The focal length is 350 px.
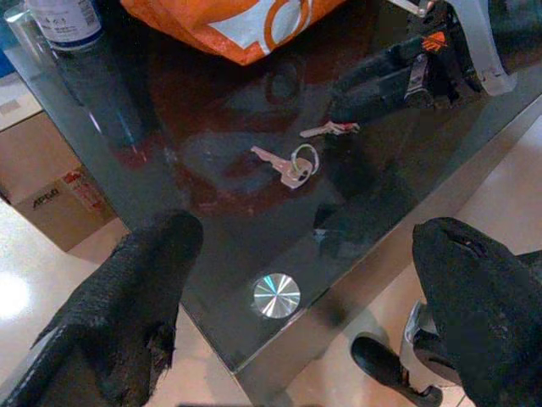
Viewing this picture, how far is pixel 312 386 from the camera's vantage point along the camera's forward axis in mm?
662

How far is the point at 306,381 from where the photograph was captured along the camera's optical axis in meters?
0.670

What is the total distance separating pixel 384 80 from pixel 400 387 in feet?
2.130

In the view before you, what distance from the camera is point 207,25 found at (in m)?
0.294

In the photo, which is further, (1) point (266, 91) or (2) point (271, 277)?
(1) point (266, 91)

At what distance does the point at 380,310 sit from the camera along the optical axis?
73.5cm

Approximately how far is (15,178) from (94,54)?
45.9cm

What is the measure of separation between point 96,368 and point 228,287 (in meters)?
0.166

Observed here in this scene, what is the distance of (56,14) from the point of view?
0.323m

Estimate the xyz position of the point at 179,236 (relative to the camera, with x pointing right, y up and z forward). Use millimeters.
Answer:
(-23, -8, 85)

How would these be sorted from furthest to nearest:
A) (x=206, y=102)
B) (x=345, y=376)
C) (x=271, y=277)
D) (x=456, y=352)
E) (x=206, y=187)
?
(x=345, y=376)
(x=206, y=102)
(x=206, y=187)
(x=271, y=277)
(x=456, y=352)

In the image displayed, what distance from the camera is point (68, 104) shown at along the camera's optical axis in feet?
1.048

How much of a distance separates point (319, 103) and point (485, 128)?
13.8 centimetres

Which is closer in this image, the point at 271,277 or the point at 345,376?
the point at 271,277

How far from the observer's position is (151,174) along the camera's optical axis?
0.889ft

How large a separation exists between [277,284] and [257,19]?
0.758 feet

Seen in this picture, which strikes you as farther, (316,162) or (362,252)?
(316,162)

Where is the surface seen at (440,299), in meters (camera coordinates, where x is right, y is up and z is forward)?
(0.040, -0.022, 0.082)

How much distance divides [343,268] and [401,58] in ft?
0.456

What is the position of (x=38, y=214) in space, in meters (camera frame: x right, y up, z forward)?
(-0.494, -0.015, 0.721)

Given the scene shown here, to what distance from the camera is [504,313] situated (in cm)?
6.3

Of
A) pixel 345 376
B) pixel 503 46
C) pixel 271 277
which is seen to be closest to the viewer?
pixel 503 46

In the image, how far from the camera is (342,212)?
243 millimetres
